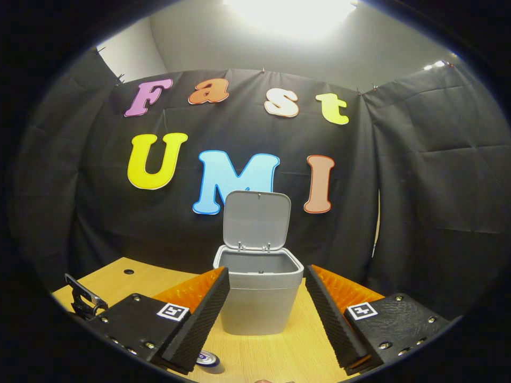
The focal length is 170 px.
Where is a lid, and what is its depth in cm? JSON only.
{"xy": [255, 209], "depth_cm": 47.2}
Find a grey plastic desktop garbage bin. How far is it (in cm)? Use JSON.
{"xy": [264, 267], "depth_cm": 49.2}
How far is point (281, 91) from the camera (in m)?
0.762
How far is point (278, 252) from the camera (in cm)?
49.3
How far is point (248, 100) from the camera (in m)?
0.722
